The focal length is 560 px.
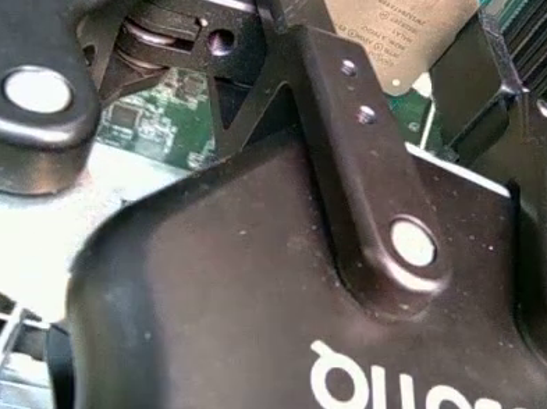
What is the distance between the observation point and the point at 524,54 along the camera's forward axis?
0.186m

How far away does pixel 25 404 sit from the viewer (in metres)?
0.271

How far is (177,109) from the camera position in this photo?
9.10 inches

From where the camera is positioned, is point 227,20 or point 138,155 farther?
point 138,155

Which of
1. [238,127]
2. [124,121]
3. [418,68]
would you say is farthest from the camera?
[124,121]

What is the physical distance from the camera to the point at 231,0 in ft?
0.316

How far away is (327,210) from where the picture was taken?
6.5 cm

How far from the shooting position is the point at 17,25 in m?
0.064

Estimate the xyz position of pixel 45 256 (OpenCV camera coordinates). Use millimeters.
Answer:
(-24, 5, 61)

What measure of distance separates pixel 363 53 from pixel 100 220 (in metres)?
0.045

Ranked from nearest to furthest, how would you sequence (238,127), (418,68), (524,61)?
(238,127) → (418,68) → (524,61)

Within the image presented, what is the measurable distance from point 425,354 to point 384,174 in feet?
0.069

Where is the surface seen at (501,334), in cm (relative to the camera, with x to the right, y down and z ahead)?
(2.7, 1.6, 6.5)

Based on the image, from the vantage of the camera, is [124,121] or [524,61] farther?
[124,121]

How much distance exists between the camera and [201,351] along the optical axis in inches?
1.99

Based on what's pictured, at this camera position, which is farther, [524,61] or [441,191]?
[524,61]

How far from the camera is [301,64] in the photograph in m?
0.078

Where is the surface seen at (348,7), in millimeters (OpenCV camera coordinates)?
(17, -46, 124)

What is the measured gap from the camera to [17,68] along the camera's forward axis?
0.060 meters

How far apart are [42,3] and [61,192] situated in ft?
0.077

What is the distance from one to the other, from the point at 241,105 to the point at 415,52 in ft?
0.189

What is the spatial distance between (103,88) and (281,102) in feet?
0.104
